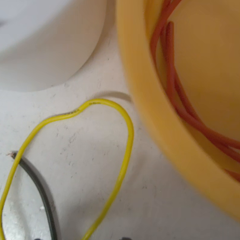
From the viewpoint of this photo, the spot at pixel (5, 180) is 4 in away.
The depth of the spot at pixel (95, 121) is 4 in.
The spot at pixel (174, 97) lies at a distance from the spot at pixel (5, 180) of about 4 in.
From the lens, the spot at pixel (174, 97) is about 4 in away.
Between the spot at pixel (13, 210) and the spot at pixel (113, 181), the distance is 2 in.
